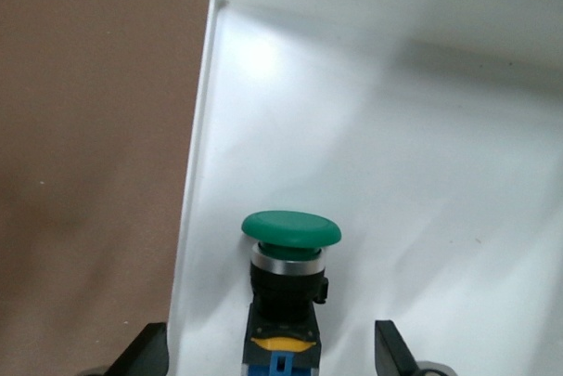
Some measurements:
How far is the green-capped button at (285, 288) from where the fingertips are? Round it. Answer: 0.02m
